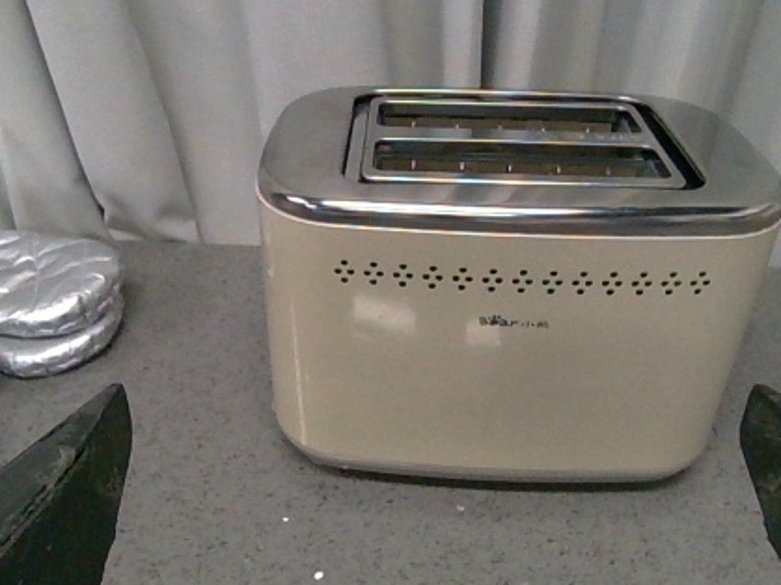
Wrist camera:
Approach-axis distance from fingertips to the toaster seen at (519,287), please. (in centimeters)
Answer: Looks like 20.4cm.
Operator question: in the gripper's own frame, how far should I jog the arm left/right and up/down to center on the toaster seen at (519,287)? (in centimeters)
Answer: It's 6.3cm to the right and 11.8cm down in the gripper's frame.
